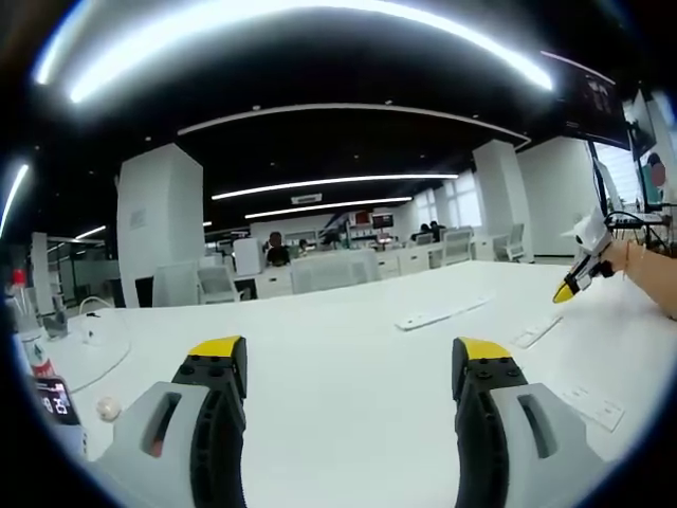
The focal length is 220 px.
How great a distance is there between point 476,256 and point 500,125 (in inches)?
94.06

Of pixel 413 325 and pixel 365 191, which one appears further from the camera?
pixel 365 191

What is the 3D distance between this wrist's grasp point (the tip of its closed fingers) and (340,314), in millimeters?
592

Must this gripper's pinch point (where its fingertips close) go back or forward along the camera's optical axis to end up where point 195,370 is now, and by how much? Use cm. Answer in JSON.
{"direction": "back", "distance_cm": 5.3}

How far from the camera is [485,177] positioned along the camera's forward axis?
12.037 feet

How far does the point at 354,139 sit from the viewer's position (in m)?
3.446

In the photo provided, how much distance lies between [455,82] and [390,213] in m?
3.365

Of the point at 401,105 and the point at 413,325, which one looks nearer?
the point at 413,325

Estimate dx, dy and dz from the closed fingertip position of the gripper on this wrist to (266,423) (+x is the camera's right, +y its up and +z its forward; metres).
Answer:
(-0.096, -0.162, 0.079)

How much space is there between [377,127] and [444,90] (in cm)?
129.1

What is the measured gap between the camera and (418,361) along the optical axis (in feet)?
1.087

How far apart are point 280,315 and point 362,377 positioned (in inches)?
20.48

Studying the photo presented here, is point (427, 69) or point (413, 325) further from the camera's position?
point (427, 69)

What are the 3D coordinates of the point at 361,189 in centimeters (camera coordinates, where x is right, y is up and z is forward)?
(37.1, 144.7, 504.6)

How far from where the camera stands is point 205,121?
2.218 meters

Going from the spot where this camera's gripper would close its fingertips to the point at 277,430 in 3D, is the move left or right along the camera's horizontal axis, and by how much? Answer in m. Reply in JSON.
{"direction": "left", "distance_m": 0.077}

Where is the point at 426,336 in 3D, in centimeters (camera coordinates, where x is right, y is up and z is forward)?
(17.3, -17.7, 42.8)

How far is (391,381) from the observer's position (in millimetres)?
287

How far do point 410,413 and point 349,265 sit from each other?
0.993 metres

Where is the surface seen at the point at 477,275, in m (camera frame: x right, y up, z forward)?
(0.621, -0.110, 0.913)

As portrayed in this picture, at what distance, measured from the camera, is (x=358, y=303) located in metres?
0.830

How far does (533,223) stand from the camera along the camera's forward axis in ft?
11.279

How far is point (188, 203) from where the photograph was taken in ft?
8.543

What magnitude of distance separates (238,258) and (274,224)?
2665mm

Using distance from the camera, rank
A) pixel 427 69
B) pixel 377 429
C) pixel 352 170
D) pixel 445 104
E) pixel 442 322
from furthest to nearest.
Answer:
pixel 352 170 → pixel 445 104 → pixel 427 69 → pixel 442 322 → pixel 377 429

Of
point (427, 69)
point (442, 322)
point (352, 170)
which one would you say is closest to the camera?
point (442, 322)

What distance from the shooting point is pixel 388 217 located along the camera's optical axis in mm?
4823
